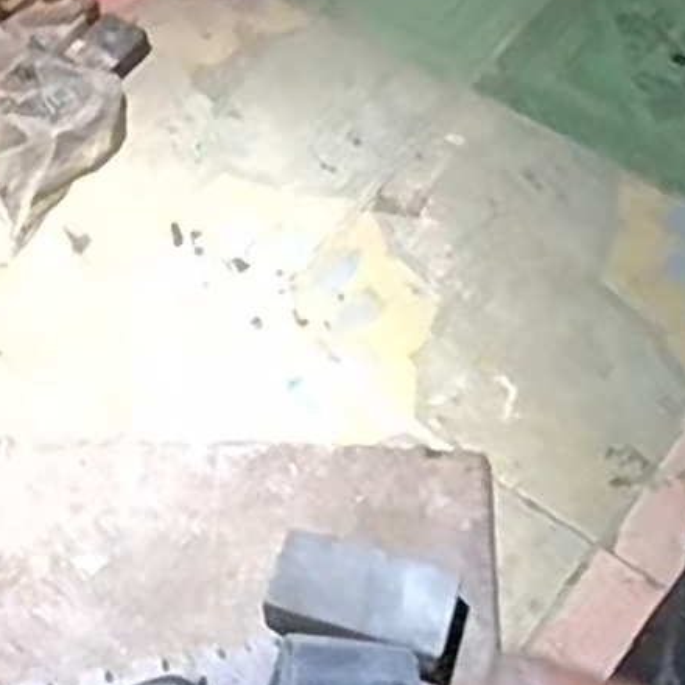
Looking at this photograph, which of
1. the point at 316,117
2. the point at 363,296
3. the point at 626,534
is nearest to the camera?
the point at 626,534

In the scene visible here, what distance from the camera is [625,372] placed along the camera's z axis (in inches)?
47.24

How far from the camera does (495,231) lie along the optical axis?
4.173ft

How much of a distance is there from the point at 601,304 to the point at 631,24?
0.37 m

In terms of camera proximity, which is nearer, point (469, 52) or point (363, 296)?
point (363, 296)

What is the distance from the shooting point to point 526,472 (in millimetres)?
1132

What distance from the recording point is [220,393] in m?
1.17

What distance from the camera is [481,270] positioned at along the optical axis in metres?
1.25

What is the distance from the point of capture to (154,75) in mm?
1364

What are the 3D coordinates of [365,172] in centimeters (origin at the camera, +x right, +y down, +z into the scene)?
(2.3, -18.3, 129.5)

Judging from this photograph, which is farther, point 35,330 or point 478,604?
point 35,330

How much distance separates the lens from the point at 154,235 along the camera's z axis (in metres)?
1.26

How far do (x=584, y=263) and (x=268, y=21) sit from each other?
19.32 inches

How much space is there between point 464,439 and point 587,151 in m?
0.39

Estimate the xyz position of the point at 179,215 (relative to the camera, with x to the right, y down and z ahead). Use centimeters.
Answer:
(-17.5, -13.6, 127.1)

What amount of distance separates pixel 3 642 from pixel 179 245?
68.6 centimetres

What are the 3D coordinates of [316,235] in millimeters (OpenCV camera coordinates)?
(-28, -112, 1262)

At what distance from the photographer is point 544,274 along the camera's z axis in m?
1.25

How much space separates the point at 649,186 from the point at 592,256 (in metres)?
0.12

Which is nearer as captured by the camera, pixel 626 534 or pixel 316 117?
pixel 626 534

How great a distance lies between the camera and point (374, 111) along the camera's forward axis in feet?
4.41

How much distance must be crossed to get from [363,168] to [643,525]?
47.2 cm

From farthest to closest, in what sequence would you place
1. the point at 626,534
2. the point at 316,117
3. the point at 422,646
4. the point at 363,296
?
the point at 316,117, the point at 363,296, the point at 626,534, the point at 422,646
